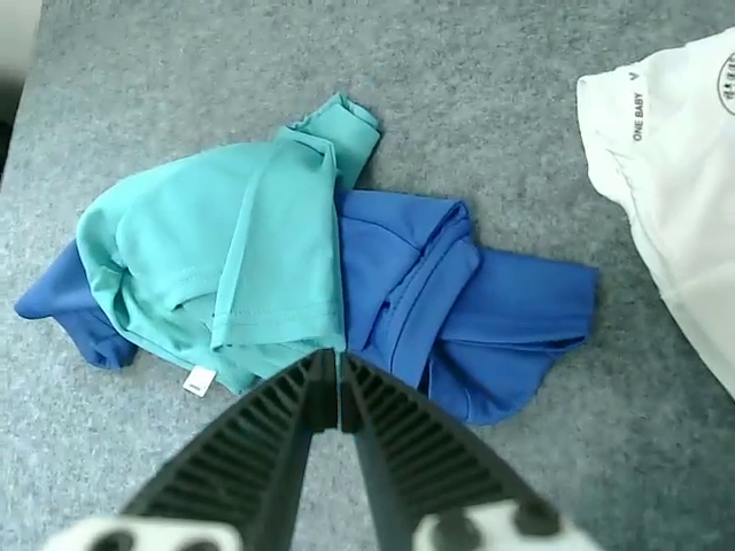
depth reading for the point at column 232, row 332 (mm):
273
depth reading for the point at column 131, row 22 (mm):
470
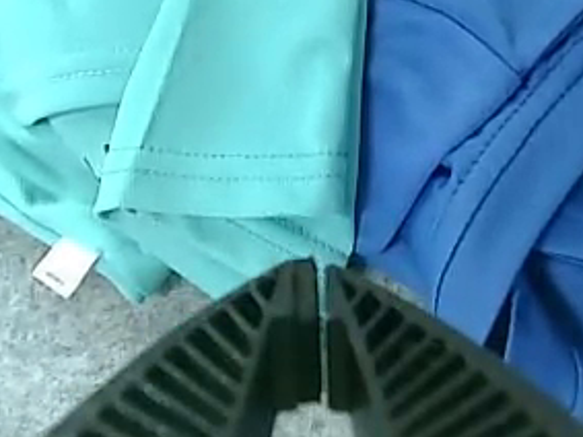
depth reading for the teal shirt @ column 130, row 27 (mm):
273
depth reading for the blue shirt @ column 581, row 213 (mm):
241
